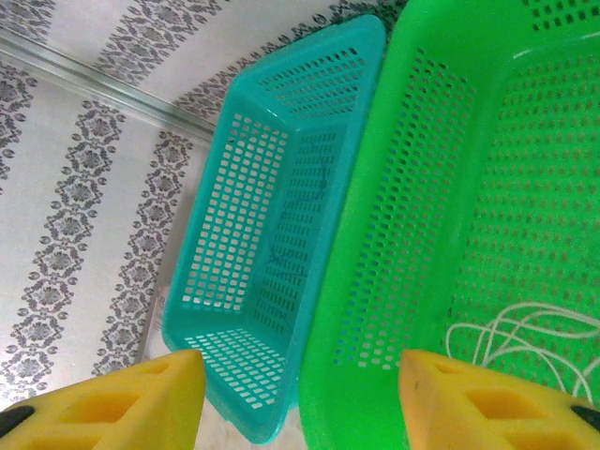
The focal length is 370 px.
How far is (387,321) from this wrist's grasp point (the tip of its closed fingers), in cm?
20.5

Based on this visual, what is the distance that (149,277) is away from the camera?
0.708 m

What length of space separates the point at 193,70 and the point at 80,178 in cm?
27.8

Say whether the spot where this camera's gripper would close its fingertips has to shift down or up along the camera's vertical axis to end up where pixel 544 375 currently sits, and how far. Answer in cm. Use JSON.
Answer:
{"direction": "down", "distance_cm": 5.7}

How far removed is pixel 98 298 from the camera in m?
0.655

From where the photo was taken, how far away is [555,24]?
0.853ft

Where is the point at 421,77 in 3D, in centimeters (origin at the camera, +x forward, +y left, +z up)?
(27.7, -9.1, 11.4)

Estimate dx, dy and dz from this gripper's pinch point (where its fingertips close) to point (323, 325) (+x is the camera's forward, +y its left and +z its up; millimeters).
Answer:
(169, -16, -34)

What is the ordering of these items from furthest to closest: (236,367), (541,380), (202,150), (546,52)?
(202,150) > (236,367) > (546,52) > (541,380)

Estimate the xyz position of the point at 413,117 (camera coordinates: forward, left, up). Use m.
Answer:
(0.283, -0.087, 0.086)

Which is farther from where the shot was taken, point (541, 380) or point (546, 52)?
point (546, 52)

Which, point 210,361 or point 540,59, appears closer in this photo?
point 540,59

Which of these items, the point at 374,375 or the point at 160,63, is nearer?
the point at 374,375

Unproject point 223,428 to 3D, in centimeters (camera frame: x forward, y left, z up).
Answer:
(48.8, 10.2, -26.6)

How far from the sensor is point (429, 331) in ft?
0.954

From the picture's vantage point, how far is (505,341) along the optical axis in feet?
0.823

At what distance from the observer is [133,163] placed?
2.217 ft

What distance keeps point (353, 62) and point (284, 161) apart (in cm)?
19.0

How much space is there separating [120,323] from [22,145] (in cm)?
34.0

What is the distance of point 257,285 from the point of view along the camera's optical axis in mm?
497

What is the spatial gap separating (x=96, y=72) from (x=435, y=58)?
22.01 inches

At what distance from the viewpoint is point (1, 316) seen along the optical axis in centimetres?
57.0

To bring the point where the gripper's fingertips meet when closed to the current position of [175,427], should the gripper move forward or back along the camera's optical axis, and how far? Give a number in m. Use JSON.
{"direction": "back", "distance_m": 0.019}

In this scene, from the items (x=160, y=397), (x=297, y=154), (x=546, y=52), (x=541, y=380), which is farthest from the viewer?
(x=297, y=154)

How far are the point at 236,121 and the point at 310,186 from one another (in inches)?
5.05

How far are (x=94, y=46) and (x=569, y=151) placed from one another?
23.31 inches

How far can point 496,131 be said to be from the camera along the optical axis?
29.3cm
